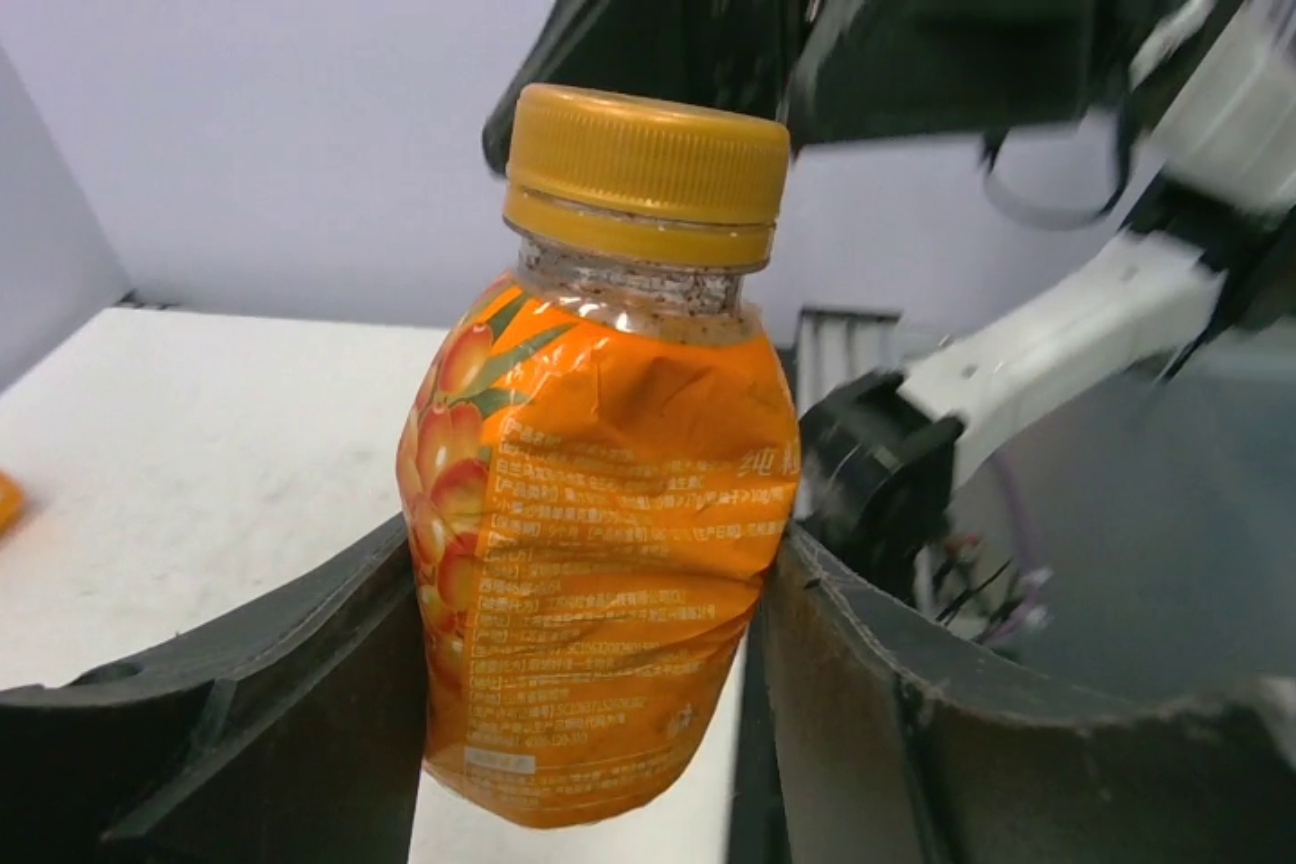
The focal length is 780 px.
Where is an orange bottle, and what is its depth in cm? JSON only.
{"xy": [600, 450], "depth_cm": 10.3}
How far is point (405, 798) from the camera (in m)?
0.120
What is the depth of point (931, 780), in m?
0.062
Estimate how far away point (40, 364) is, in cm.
75.0
